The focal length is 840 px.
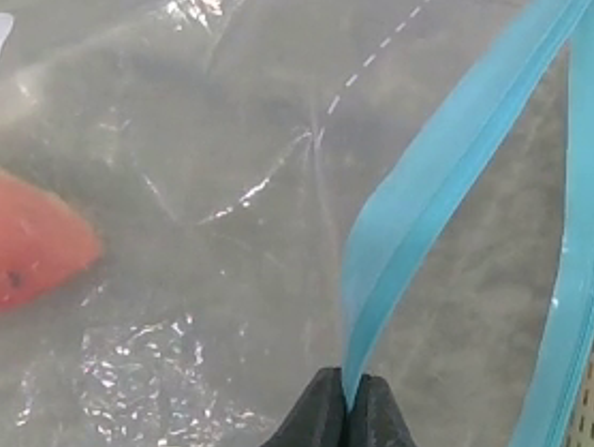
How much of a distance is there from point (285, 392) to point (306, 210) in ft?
0.24

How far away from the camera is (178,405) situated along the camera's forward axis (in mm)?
318

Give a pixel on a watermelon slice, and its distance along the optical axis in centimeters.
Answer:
[9, 249], 29.0 centimeters

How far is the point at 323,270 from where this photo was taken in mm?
336

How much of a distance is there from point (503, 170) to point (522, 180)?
0.41 inches

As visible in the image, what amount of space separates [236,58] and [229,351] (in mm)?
112

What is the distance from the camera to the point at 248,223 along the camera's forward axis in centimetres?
32.9

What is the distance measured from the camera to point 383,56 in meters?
0.34

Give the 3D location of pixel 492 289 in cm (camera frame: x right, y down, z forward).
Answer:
(8.5, 2.9, 35.5)

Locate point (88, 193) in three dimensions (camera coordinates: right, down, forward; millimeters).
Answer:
(-74, -10, 314)

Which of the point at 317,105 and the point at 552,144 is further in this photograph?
the point at 552,144

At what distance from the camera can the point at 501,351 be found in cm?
35.6

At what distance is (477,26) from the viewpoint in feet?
1.16

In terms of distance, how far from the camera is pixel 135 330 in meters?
0.32

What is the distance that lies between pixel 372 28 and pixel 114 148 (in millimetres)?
112

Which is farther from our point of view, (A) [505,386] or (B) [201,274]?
(A) [505,386]

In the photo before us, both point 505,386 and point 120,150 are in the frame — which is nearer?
point 120,150

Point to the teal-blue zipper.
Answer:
(462,170)

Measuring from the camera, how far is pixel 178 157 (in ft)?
1.06
